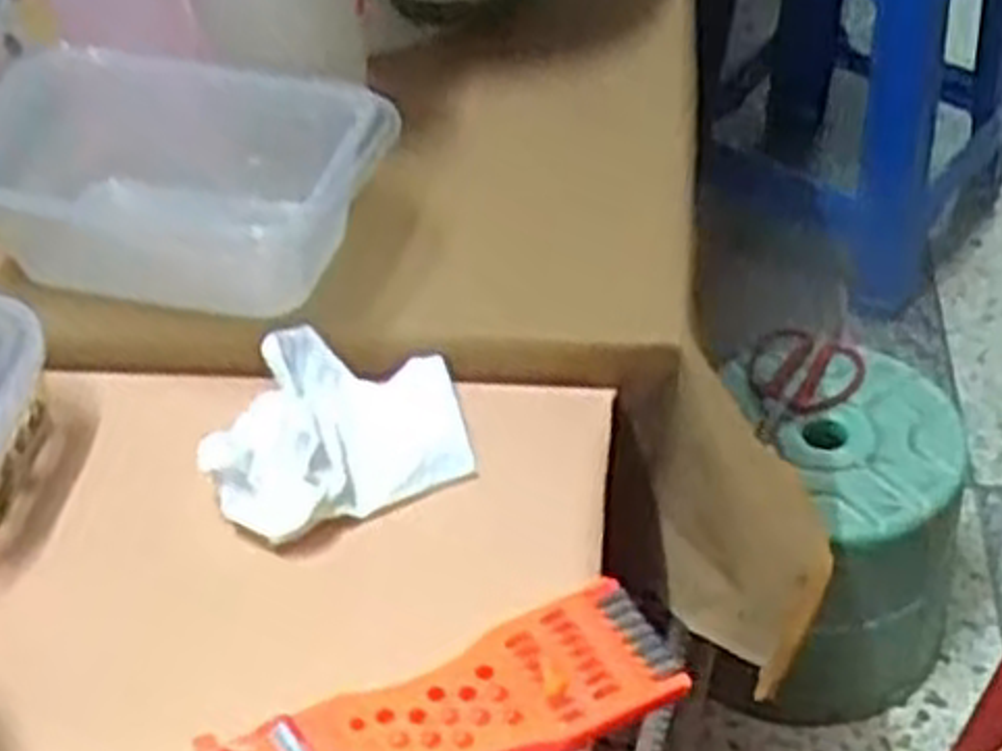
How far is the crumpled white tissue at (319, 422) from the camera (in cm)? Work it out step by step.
Opposite edges: (197, 464), (453, 382)
Actual size ~ 10.7 cm
Size in pixels = sqrt((453 - 197)**2 + (464 - 382)**2) = 269 px
Focal length ~ 1480 px
Distance = focal length * actual size / size in pixels = 1480 * 10.7 / 269 = 58.9 cm
